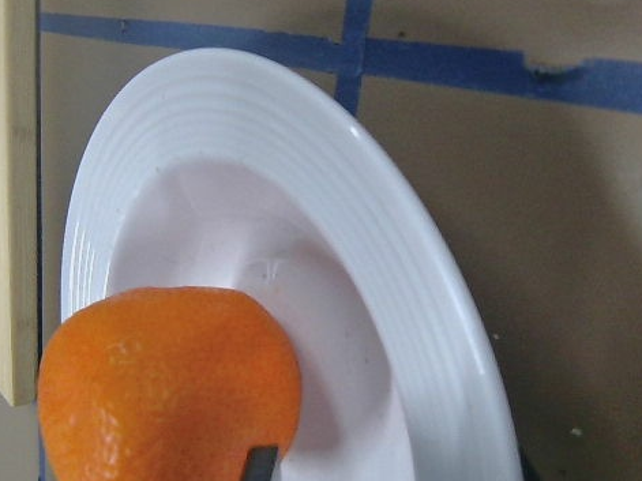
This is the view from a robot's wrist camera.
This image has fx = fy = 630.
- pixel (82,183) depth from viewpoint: 24.1 cm.
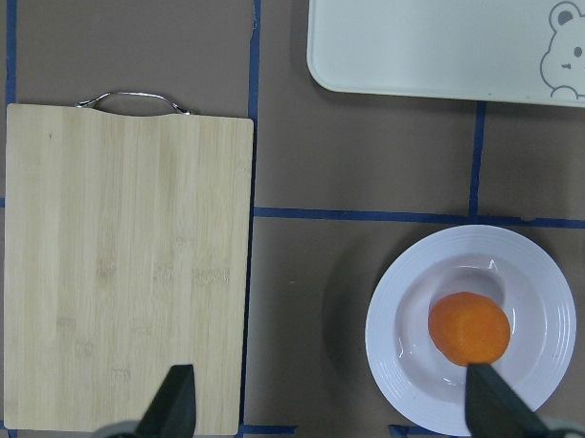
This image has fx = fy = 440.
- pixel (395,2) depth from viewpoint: 45.7 cm.
